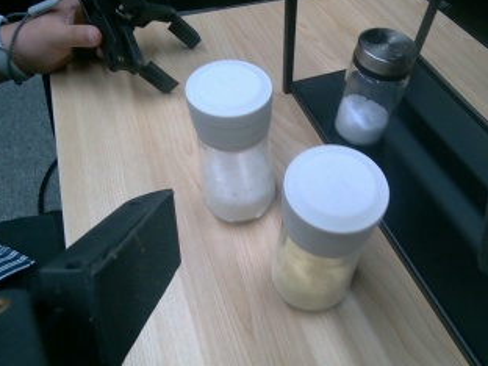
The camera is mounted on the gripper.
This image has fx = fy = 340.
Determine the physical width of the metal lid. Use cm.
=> ~4.9 cm.
